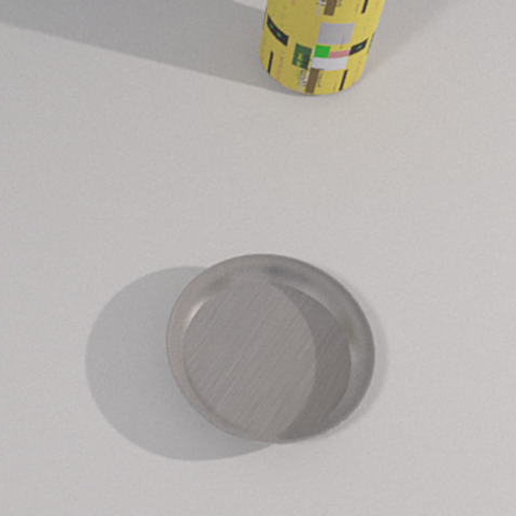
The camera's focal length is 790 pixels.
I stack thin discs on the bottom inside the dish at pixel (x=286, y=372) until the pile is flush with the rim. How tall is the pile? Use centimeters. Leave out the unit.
1.3

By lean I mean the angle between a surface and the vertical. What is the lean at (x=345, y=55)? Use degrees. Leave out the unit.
0

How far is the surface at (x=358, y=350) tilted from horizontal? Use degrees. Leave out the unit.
51

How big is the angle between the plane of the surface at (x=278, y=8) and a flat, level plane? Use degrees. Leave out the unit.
90

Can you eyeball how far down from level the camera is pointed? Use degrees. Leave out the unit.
56

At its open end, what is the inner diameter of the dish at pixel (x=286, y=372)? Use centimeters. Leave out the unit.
9.5

